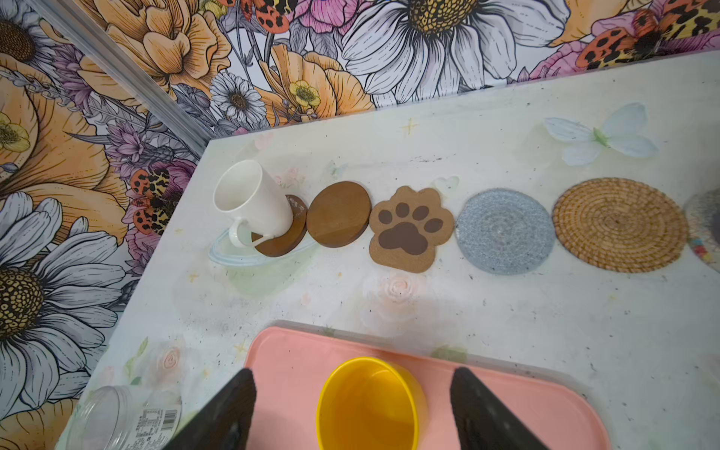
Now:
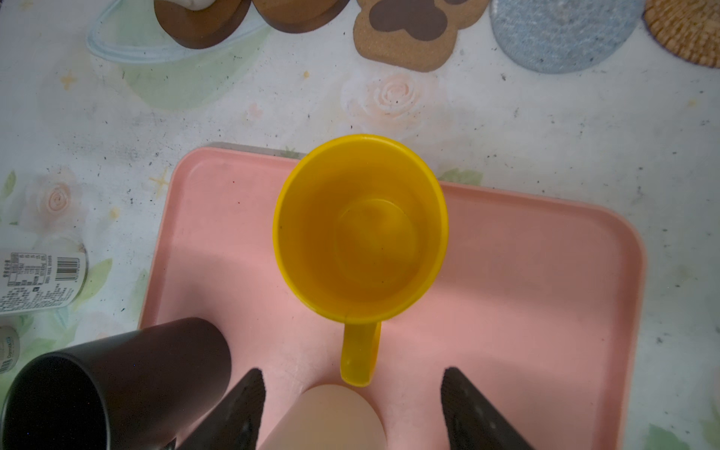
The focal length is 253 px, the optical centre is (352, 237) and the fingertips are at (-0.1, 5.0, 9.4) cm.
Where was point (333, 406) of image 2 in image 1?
out of view
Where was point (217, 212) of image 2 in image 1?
[277, 375]
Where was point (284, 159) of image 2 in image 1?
[324, 336]
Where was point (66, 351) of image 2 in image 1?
out of view
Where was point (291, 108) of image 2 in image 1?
[330, 297]
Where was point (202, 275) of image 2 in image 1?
[261, 429]
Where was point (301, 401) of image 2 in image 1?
out of view
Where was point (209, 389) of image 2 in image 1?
out of view
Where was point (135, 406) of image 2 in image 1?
out of view
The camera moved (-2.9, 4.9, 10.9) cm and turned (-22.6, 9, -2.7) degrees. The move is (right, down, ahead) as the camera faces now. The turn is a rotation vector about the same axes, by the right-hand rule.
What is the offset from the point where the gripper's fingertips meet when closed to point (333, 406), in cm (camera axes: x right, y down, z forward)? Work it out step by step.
Same point in image 1: out of view, so can't triangulate
Depth by eye: about 17.3 cm
Right of the camera: about -1.3 cm
Down from the camera: about 10.8 cm
Offset = (right, down, depth) - fingertips = (-1.3, 10.8, 17.3) - (-0.1, 5.0, 9.4) = (-1.2, 5.8, 7.9) cm
Would closing now pinch that exact spot? no
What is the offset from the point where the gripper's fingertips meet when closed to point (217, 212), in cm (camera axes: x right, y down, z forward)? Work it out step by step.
Same point in image 1: (277, 375)
Lens distortion: small, but non-square pixels can throw off triangulation
Depth by eye: about 24.0 cm
Right of the camera: about -12.8 cm
Down from the camera: about -2.2 cm
Offset = (right, down, depth) - fingertips = (-12.8, -2.2, 24.0) - (-0.1, 5.0, 9.4) = (-12.7, -7.2, 14.6) cm
Would closing now pinch that exact spot? no
